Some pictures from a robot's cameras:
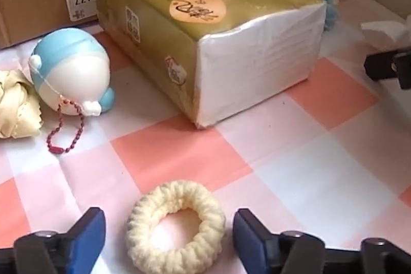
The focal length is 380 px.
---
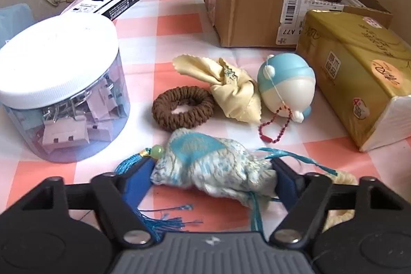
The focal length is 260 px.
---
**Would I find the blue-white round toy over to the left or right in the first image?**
left

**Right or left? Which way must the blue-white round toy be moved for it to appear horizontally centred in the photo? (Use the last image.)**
left

